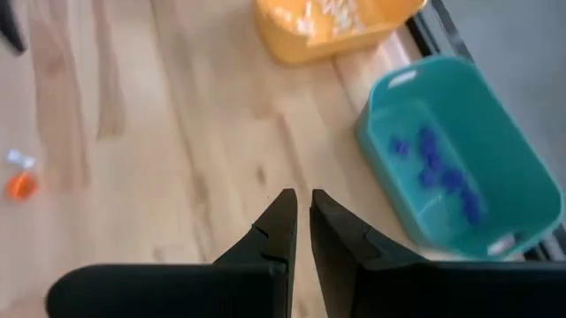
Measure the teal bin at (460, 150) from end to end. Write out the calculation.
Real size ≈ 20.5 cm
Endpoints: (389, 73), (513, 254)
Apparent size = √((513 - 389)² + (254 - 73)²) = 219 px
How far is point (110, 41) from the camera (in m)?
0.343
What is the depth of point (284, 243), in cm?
6.5
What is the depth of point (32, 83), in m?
0.312
